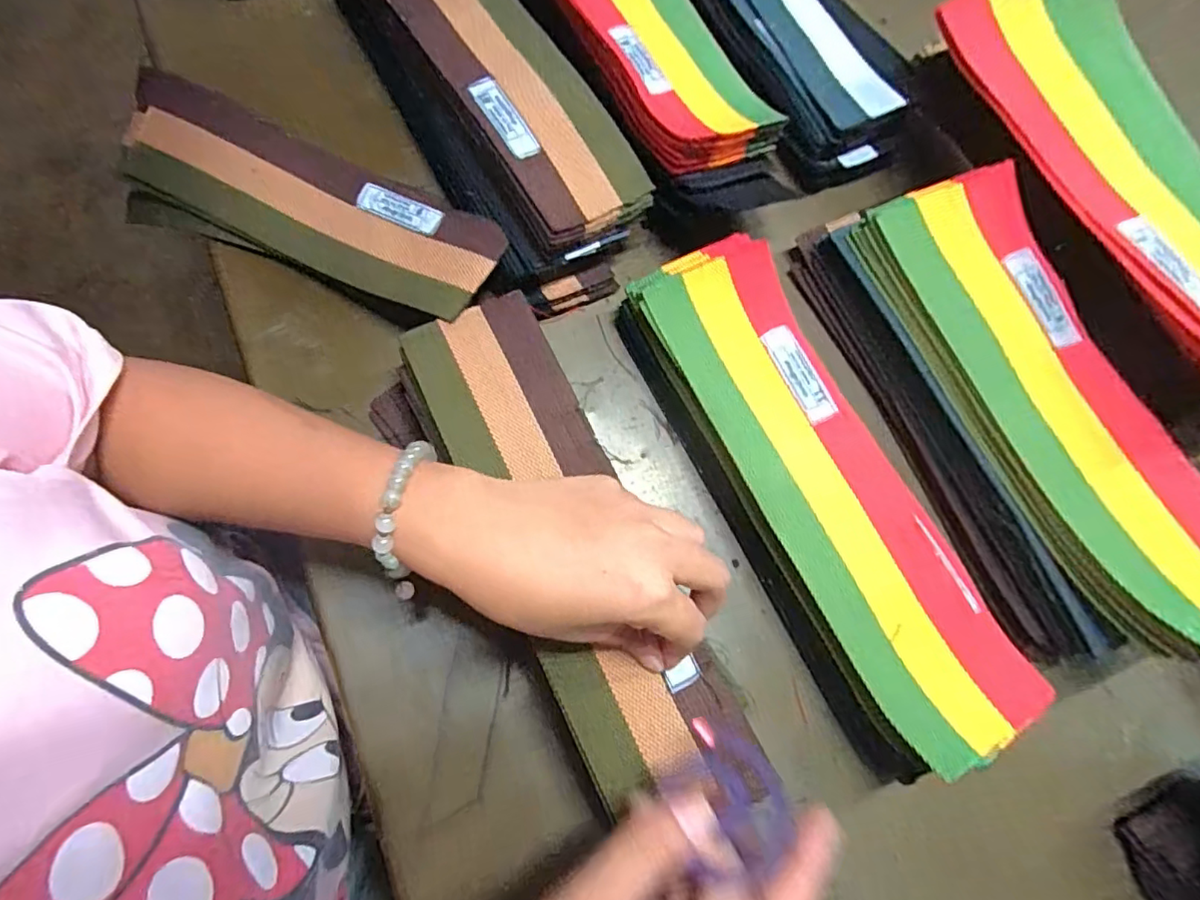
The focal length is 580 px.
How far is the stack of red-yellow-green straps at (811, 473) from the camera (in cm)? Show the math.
Edges: (674, 260), (995, 758)
Real span ~ 34.7 cm
Span in pixels = sqrt((995 - 674)**2 + (758 - 260)**2) = 592 px
Depth = focal length * real span / span in pixels = 580 * 34.7 / 592 = 34.0 cm
